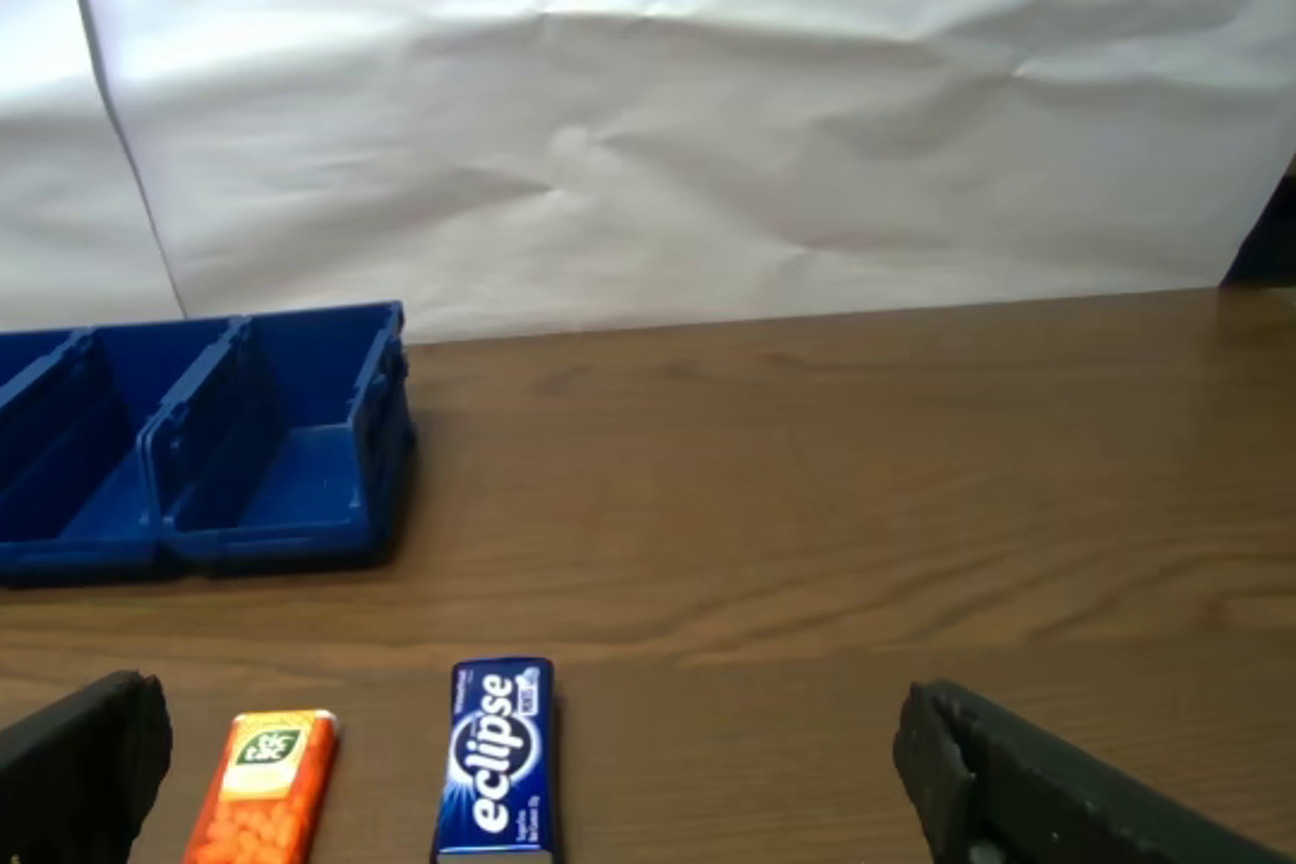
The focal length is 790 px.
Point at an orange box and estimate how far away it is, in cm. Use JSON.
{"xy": [253, 829], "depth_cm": 25.2}
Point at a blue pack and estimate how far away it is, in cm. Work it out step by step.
Position in the image: (500, 778)
Edges: (447, 760), (553, 760)
Size in pixels = 553 - 447 = 106 px
Physical size ≈ 3.6 cm
Depth = focal length · physical size / size in pixels = 790 · 3.6 / 106 = 26.8 cm
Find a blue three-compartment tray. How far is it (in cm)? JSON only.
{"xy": [42, 478], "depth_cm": 41.3}
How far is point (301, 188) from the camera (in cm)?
53.3
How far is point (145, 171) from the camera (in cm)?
52.9
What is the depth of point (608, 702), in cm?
30.8
